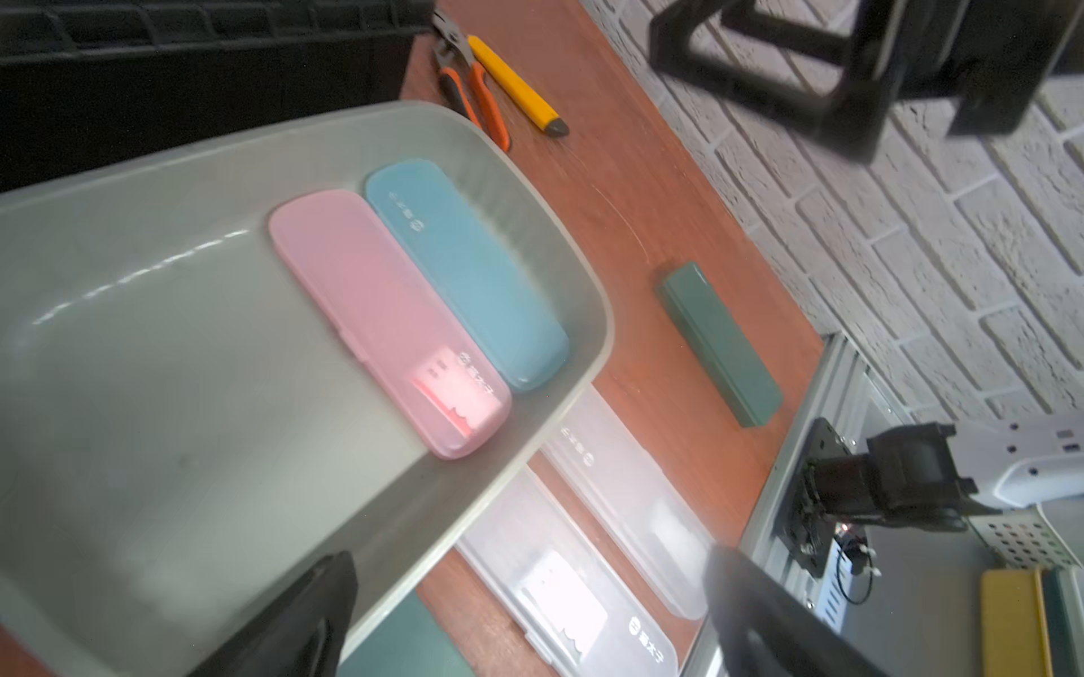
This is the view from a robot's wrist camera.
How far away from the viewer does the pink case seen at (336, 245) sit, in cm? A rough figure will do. about 28 centimeters
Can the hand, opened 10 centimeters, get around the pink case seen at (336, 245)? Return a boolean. true
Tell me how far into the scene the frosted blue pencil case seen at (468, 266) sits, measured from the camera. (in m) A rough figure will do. about 0.33 meters
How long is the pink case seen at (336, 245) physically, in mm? about 218 millimeters
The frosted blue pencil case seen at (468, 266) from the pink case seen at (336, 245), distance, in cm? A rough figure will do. about 10 centimeters
